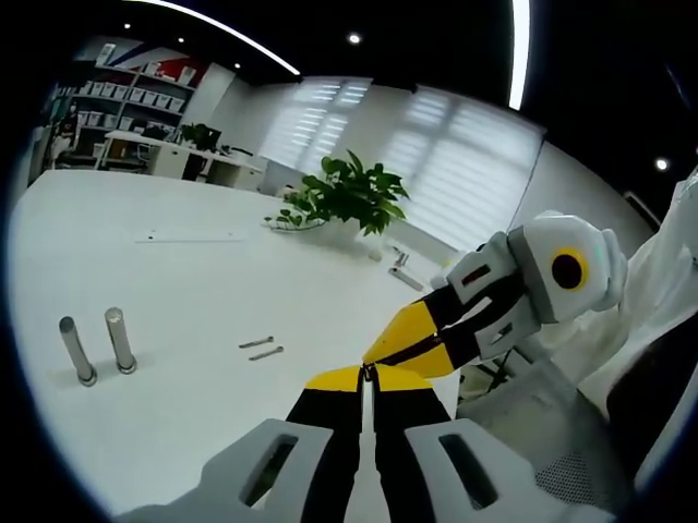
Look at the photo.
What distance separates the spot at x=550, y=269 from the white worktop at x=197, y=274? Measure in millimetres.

around 435 millimetres

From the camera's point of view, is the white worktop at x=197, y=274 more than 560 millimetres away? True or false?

false

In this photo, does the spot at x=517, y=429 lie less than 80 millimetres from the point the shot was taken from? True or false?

false

